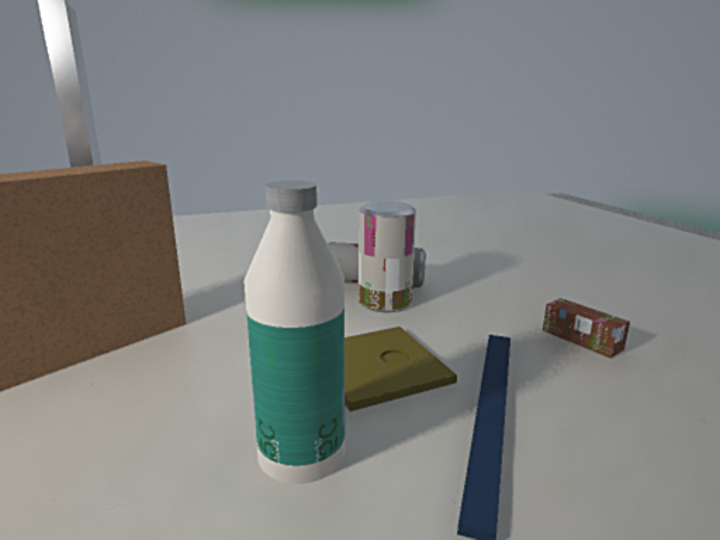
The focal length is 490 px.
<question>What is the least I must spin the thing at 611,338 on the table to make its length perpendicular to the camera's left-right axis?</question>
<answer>38 deg.</answer>
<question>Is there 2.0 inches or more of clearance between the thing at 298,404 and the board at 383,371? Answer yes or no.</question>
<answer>No.</answer>
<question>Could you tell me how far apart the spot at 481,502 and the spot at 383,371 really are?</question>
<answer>6.2 inches.</answer>
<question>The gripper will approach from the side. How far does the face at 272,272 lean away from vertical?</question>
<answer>26 deg.</answer>
